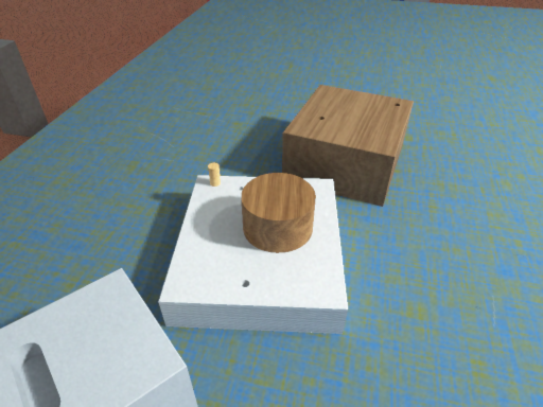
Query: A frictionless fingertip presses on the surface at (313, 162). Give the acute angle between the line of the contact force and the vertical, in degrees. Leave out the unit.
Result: 90
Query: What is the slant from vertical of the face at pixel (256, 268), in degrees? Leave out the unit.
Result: 90
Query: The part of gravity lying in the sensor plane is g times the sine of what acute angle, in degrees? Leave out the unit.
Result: 49
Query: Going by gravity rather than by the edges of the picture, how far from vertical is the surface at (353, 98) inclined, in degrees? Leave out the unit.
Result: 90
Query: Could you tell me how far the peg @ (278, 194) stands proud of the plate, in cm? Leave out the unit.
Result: 2.8
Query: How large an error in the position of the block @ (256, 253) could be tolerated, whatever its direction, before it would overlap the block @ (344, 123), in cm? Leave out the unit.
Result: 1.3
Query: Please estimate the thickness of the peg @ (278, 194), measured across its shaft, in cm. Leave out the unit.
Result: 4.6
